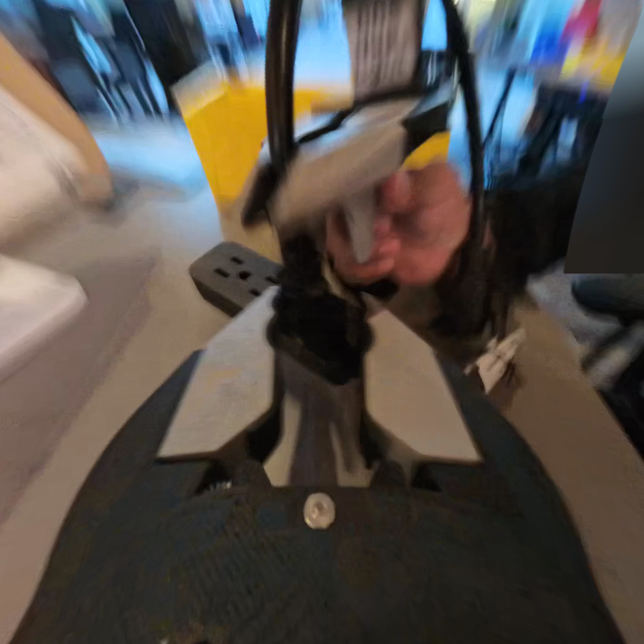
need distance the black power strip at [237, 275] to the white tag at [498, 355]
(Unit: cm) Round it.
=> approximately 19 cm
From the viewpoint of this shot, is pixel [223, 50] under 100 cm away?
=> no
Estimate the camera's range to the black power strip at [237, 275]. (Unit: cm) Round it.
=> approximately 18 cm
I'm trying to tell which is farther from the camera, the white tag at [498, 355] or the yellow box at [226, 139].
=> the yellow box
Is it the case that pixel [32, 55] lies farther from the camera than pixel [301, 640]?
=> yes
For my depth test, please say which of pixel [331, 478] and pixel [98, 120] is the farther object.
=> pixel [98, 120]
Any idea how far the yellow box at [226, 139] is from pixel [331, 478] in cm? Round it.
=> approximately 33 cm
Could you estimate how far pixel [330, 127] is from the camera in cm? Round it.
=> approximately 13 cm
